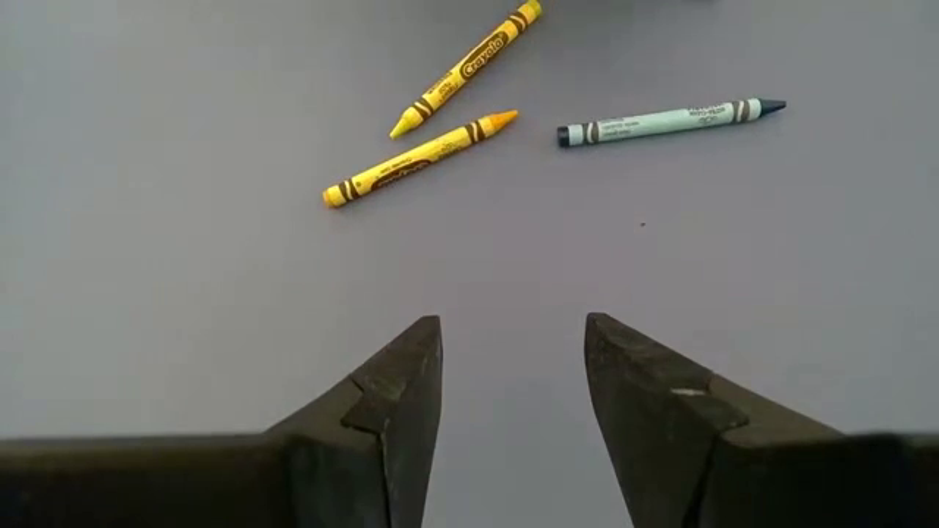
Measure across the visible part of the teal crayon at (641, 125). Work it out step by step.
Physical size: about 9.2 cm
Edge pixels: (558, 137), (785, 105)
Size in pixels = sqrt((785 - 558)^2 + (137 - 105)^2) = 229 px
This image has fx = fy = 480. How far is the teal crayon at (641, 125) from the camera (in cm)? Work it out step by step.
Depth = focal length * physical size / size in pixels = 480 * 9.2 / 229 = 19.3 cm
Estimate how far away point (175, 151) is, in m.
0.232
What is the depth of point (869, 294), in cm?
17.2
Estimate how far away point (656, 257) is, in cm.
18.6
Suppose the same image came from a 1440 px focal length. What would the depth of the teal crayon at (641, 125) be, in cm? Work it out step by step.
Depth = focal length * physical size / size in pixels = 1440 * 9.2 / 229 = 57.9 cm
